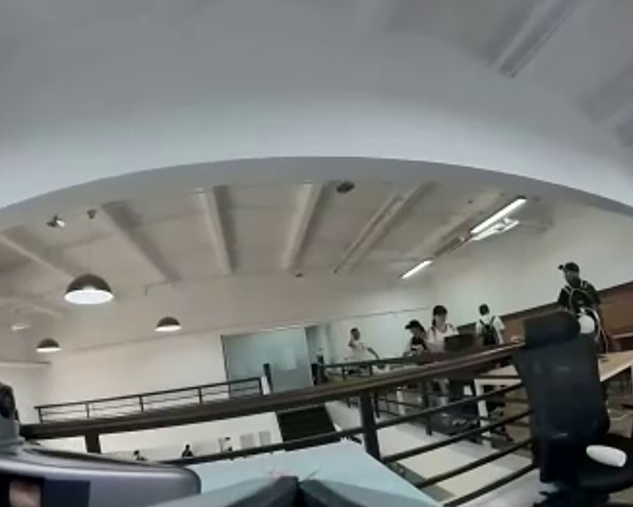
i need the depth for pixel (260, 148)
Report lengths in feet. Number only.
5.1
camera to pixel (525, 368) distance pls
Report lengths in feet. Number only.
4.4
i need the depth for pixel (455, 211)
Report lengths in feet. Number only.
17.6
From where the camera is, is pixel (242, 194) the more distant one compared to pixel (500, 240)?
No
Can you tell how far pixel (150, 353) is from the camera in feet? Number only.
15.6
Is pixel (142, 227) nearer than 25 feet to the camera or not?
Yes
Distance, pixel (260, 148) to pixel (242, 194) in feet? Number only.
9.5
